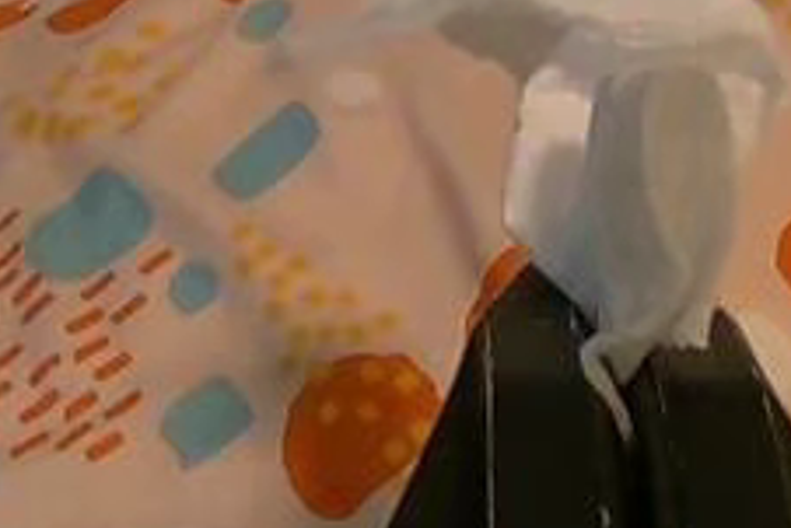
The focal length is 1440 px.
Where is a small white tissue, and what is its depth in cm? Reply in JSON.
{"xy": [638, 54], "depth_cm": 9.6}
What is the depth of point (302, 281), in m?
0.30
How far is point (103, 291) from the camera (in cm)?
31.5
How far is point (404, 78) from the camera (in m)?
0.34
